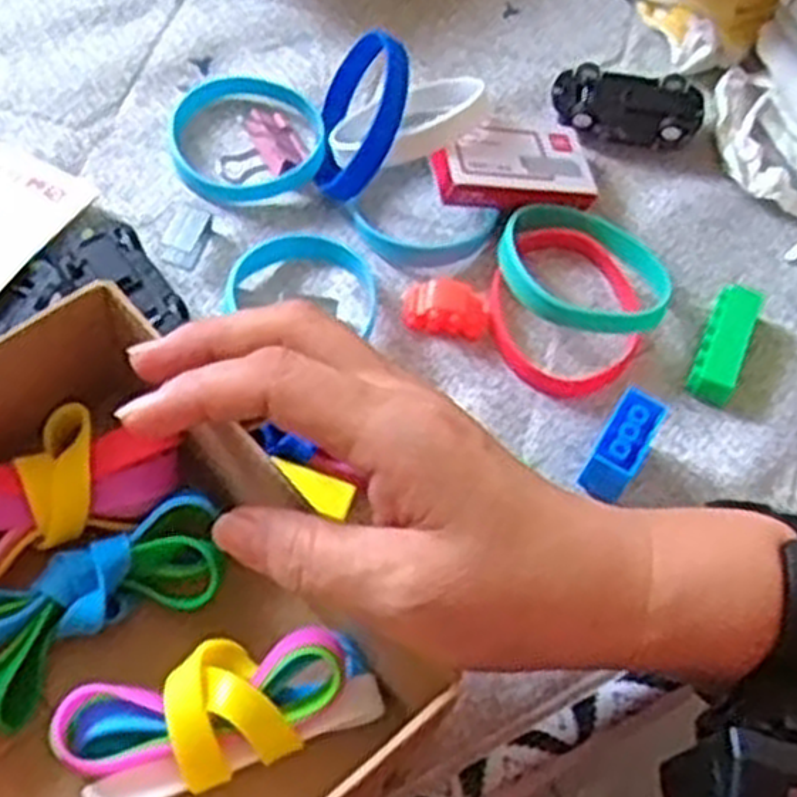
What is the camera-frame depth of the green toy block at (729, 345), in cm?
45.1
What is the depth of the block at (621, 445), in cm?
41.7
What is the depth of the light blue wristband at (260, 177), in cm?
49.0
